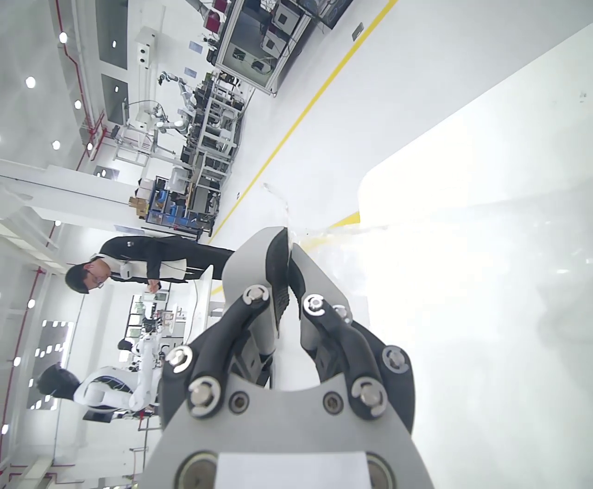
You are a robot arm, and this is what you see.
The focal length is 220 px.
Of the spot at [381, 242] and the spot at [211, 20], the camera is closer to the spot at [381, 242].
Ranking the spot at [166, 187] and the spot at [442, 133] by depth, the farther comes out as the spot at [166, 187].
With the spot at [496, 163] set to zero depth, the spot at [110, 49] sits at 4.68 m.
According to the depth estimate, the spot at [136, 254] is 1.58 m from the camera.
